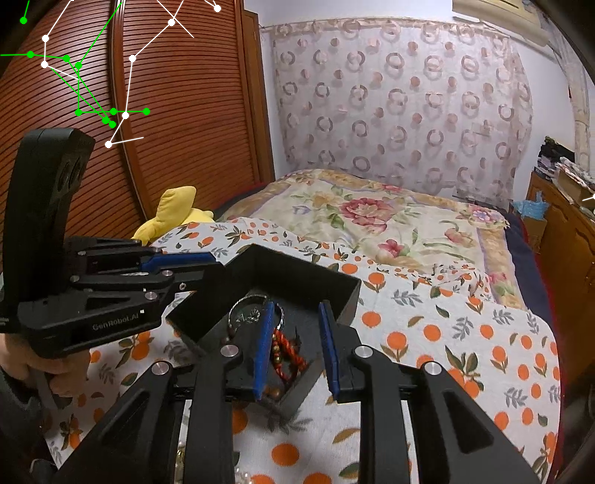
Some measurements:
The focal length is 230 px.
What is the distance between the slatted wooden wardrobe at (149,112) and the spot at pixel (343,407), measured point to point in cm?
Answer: 98.9 centimeters
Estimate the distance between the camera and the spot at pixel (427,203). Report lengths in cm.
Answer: 104.0 centimeters
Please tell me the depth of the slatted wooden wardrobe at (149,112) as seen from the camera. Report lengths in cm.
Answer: 60.9 centimeters
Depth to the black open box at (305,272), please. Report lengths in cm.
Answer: 22.4 centimeters
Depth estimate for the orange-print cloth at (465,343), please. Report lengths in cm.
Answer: 17.9 centimeters
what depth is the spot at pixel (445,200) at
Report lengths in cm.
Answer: 105.6 centimeters
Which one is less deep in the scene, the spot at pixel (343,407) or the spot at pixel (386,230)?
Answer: the spot at pixel (343,407)
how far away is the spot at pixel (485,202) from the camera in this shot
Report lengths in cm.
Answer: 142.0 centimeters
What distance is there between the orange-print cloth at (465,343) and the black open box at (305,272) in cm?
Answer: 19.2 centimeters
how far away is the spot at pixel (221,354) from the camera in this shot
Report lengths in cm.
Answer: 7.1 centimeters
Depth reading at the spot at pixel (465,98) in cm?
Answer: 109.6 centimeters
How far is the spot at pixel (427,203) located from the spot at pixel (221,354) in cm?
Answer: 123.8 centimeters
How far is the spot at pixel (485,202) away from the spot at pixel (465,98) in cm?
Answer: 89.0 centimeters
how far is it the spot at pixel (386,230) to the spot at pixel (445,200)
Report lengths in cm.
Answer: 53.8 centimeters
